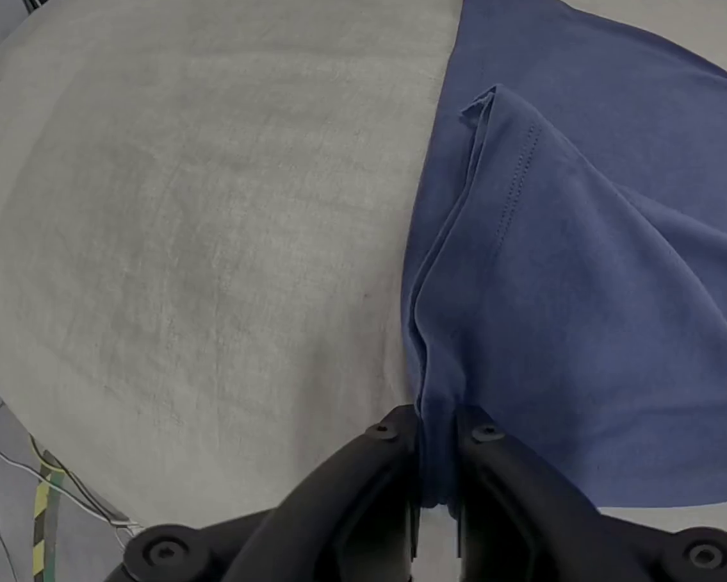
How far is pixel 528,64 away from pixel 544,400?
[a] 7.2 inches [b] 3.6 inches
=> [a]
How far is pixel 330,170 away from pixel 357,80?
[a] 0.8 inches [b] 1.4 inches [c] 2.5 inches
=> [c]
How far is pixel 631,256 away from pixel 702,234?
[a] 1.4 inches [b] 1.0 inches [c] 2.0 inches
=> [c]
